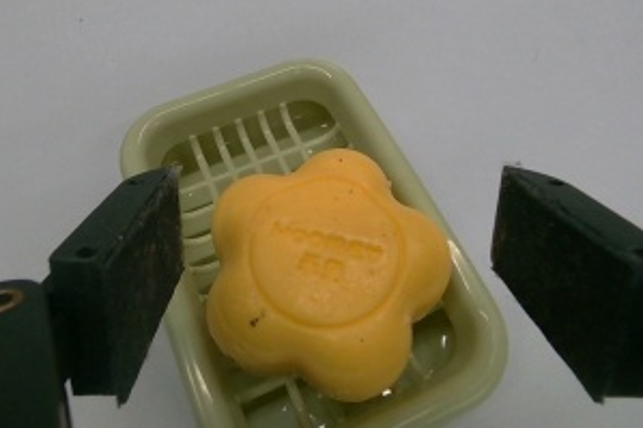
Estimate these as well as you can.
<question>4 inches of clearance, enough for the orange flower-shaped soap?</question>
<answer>Yes.</answer>
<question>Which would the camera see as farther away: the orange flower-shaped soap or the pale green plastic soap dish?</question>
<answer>pale green plastic soap dish</answer>
